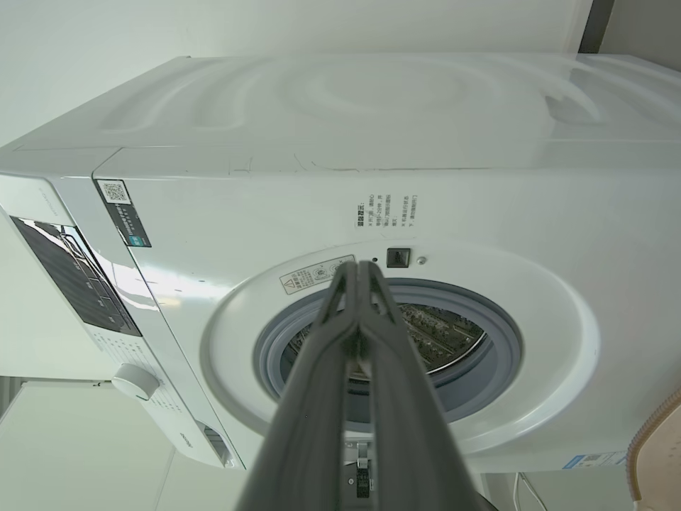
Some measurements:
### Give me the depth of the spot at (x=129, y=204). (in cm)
28.4 cm

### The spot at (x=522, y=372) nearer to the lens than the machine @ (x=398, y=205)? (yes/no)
no

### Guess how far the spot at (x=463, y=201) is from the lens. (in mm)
266 mm

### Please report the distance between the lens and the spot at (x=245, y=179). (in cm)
26.3 cm

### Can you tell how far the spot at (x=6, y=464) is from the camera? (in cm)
123.0 cm

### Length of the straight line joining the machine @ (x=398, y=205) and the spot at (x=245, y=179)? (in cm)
11.7 cm

